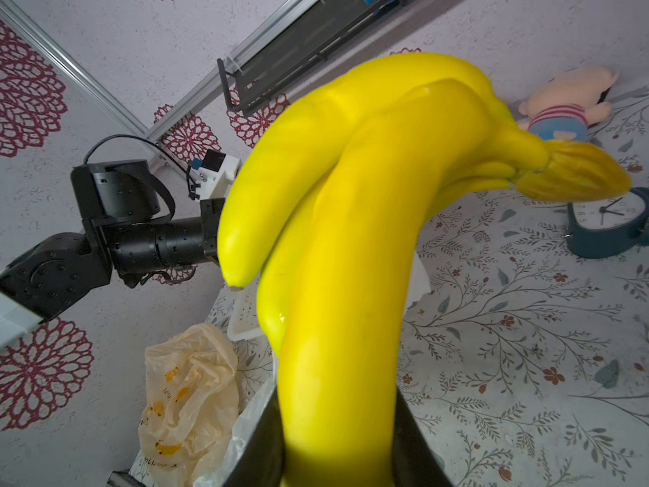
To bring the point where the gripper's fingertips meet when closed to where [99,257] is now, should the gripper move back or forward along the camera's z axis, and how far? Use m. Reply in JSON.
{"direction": "forward", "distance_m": 0.206}

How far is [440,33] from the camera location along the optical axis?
0.504 meters

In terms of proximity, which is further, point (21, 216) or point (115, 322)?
point (115, 322)

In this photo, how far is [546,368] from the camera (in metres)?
0.320

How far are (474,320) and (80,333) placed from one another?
0.881m

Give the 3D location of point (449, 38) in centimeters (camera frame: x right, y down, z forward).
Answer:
(24.3, -36.9, 50.7)

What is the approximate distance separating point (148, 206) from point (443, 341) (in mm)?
434

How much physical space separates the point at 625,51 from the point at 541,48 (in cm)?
13.2

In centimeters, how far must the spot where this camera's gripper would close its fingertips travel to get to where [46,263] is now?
33.6

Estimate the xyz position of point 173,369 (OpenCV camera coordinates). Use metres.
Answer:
(-0.356, 0.277, 0.667)

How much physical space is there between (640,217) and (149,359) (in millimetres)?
919

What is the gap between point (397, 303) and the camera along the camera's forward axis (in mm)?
61

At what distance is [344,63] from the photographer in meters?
0.587

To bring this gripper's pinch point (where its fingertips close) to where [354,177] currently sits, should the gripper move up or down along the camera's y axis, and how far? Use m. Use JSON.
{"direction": "up", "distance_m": 0.064}

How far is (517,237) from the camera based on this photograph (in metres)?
0.430

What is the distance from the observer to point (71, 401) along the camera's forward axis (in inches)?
26.36

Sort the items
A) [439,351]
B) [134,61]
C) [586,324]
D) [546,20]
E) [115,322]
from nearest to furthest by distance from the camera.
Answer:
[586,324] < [439,351] < [546,20] < [134,61] < [115,322]

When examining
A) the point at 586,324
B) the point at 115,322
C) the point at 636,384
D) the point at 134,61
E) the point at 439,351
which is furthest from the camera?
the point at 115,322

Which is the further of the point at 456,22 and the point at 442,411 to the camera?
the point at 456,22

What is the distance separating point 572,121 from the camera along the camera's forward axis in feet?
1.376

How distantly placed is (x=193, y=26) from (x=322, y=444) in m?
0.783

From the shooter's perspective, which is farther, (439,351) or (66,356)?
(66,356)

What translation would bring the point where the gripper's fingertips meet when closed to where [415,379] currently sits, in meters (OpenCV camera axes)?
(0.132, 0.141, 0.309)

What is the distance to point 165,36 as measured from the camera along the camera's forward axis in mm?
636

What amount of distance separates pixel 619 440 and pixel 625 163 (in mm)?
367

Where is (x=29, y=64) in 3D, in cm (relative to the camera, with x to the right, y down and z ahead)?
(-72.7, -41.1, 69.7)

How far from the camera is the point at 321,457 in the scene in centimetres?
5.4
